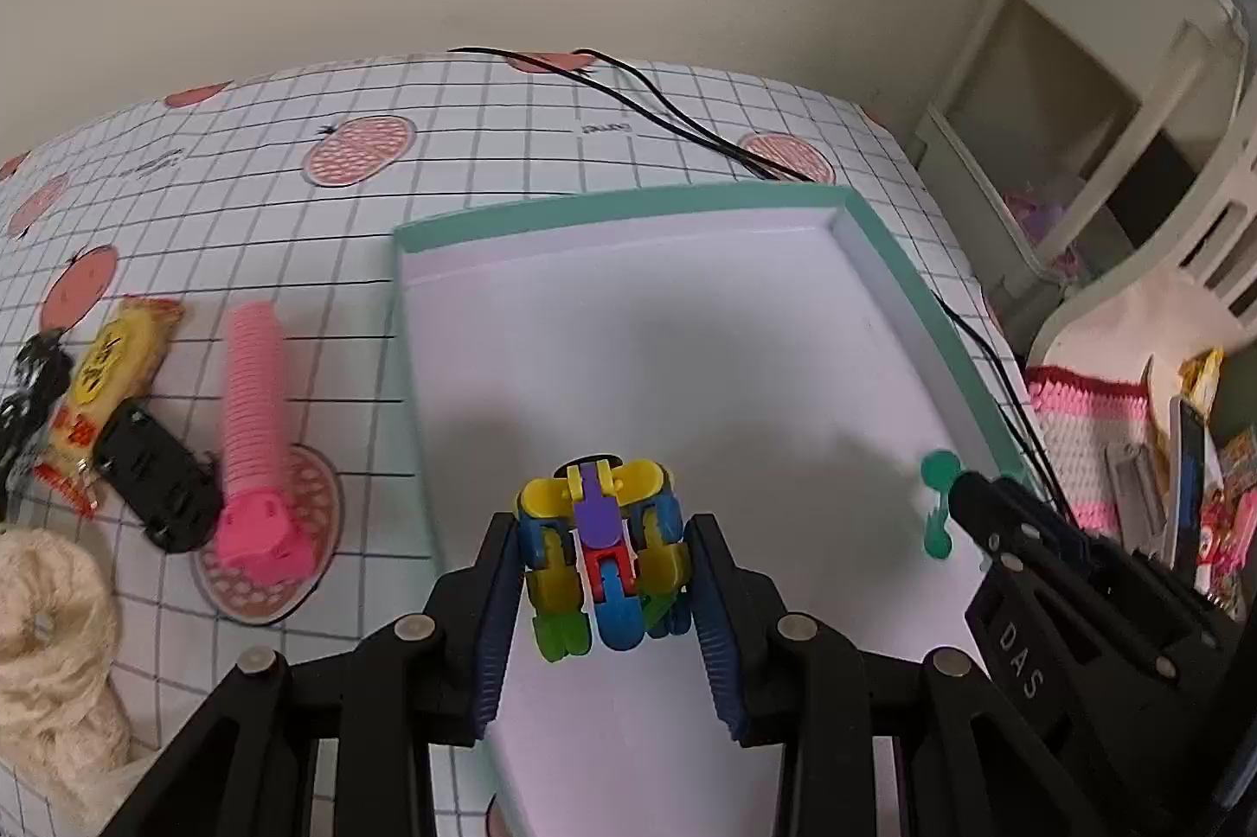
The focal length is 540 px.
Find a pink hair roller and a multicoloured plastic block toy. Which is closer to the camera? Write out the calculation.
Pink hair roller: at (262, 538), depth ≈ 13.4 cm
Multicoloured plastic block toy: at (618, 510), depth ≈ 10.3 cm
Compare the depths: 10.3 < 13.4
Closer: multicoloured plastic block toy
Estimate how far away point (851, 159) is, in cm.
31.3
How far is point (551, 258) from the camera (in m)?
0.227
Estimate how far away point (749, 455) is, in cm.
19.5
